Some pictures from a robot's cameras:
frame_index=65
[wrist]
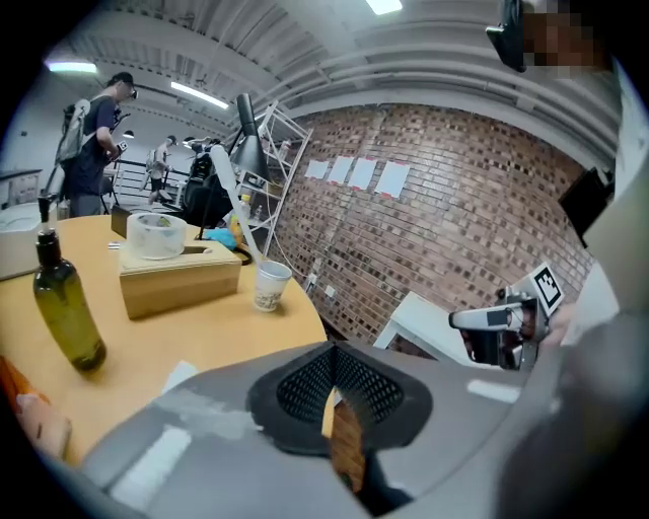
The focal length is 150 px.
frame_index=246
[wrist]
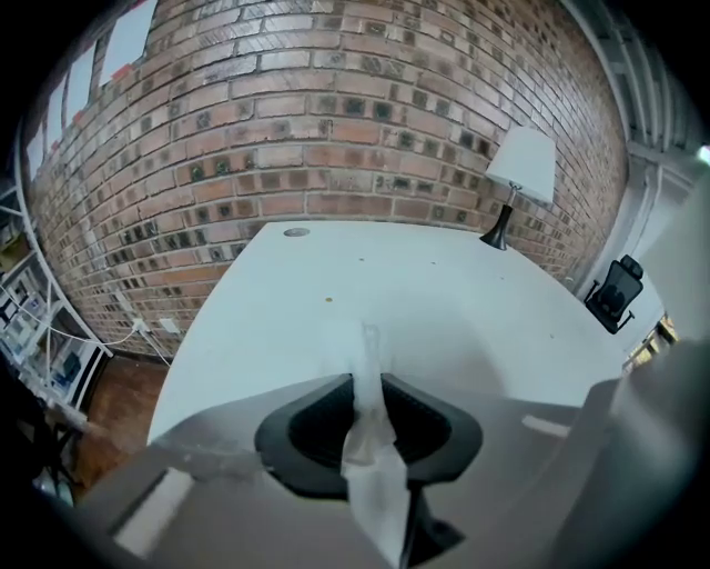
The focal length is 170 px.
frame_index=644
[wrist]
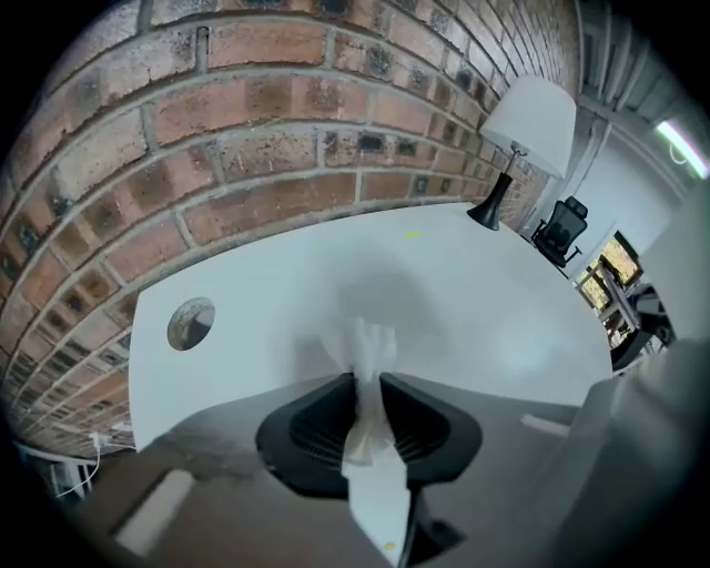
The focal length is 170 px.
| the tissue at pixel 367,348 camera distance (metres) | 0.128 |
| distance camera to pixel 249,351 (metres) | 0.115 |
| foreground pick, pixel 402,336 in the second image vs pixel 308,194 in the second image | pixel 402,336 in the second image |
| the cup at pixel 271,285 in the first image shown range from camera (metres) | 0.290 |
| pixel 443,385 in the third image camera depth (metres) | 0.117 |
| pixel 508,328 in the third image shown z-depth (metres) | 0.161 |
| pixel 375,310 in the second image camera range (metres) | 0.184 |
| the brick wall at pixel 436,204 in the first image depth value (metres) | 0.926 |
